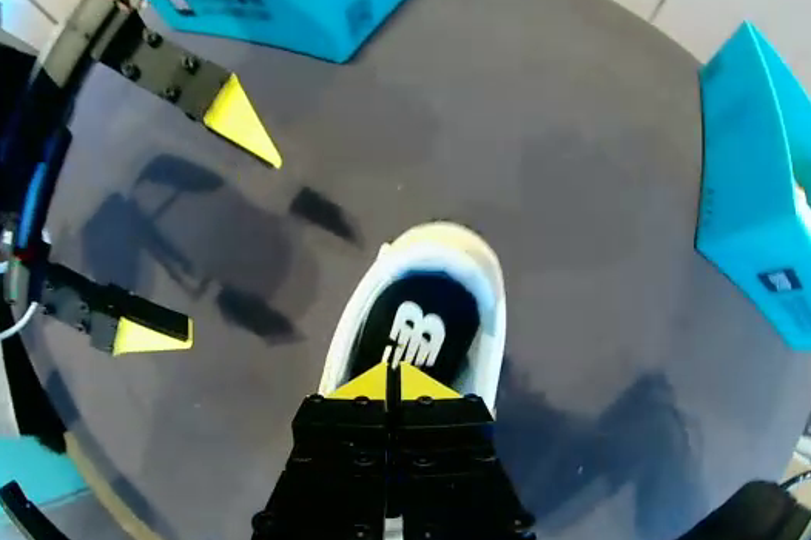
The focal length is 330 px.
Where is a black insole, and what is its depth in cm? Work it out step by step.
Position in the image: (437, 293)
Edges: (363, 324), (477, 330)
Size in pixels = sqrt((477 - 363)**2 + (330 - 324)**2) = 114 px
Actual size ~ 5.8 cm
Distance = focal length * actual size / size in pixels = 330 * 5.8 / 114 = 16.8 cm
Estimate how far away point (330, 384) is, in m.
0.153
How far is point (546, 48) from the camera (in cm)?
27.8
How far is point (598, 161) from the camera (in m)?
0.250
